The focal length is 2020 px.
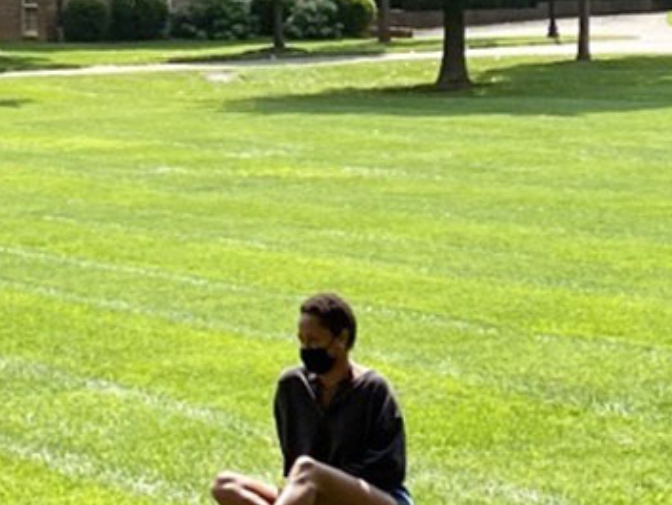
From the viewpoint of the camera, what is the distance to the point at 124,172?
24.7 metres

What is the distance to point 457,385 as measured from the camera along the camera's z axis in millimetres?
11514

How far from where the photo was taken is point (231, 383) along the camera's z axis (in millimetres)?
11682

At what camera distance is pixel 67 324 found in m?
13.8

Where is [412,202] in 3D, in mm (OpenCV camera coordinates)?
(791, -515, 21042)

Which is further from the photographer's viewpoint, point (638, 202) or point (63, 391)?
point (638, 202)

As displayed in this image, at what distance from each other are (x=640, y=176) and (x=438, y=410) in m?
12.8

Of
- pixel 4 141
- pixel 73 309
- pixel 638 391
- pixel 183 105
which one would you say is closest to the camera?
pixel 638 391

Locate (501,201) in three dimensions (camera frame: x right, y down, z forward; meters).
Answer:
(1.71, -0.53, 20.94)

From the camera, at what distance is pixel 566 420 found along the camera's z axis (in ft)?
34.5

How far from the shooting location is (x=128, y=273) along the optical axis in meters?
16.2

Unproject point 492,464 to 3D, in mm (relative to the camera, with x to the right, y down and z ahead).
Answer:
(739, 1001, 9611)

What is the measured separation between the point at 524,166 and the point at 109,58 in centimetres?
3484

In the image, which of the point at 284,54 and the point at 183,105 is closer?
the point at 183,105

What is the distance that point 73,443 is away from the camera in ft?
33.3

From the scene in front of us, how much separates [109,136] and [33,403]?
19.5m

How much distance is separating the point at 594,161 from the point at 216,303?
11.3m

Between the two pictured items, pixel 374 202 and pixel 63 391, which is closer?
pixel 63 391

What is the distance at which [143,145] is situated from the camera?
2855 centimetres

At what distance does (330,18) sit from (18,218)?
154 feet

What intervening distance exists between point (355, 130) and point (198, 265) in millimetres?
14064

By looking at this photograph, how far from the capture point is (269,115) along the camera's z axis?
112 feet

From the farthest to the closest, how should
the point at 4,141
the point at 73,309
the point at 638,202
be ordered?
the point at 4,141 > the point at 638,202 > the point at 73,309
